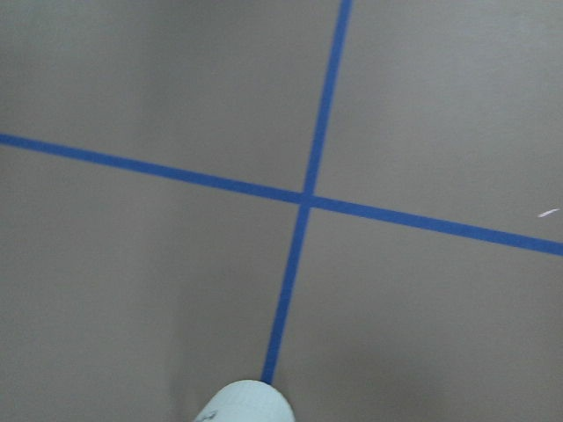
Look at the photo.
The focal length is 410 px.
the depth at the spot at pixel <454, 36>?
A: 45.7 in B: 13.2 in C: 24.6 in
Answer: B
Straight-line distance, the spot at pixel <59, 18> to the spot at pixel <161, 186>?
A: 7.5 in B: 14.1 in
Answer: A
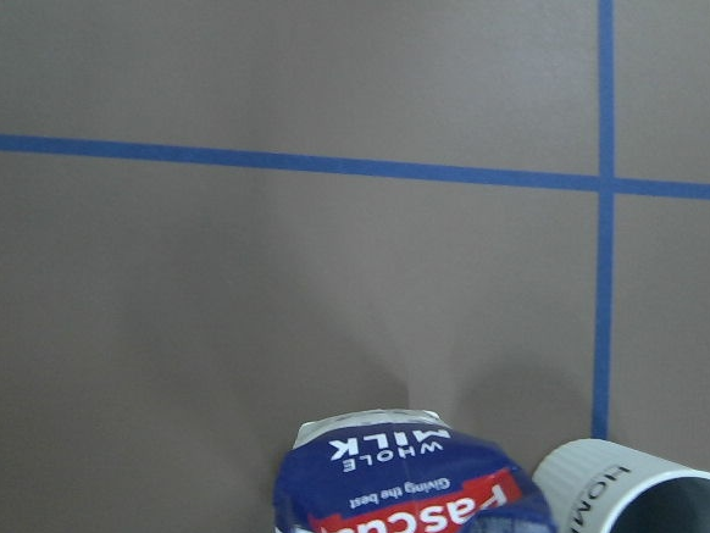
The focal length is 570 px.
the depth at the spot at pixel <373, 140>?
A: 88.8 in B: 47.7 in C: 13.7 in D: 25.6 in
Answer: C
Straight-line distance, the spot at pixel <226, 416> to the spot at pixel <534, 186>?
A: 19.5 in B: 9.1 in
Answer: B
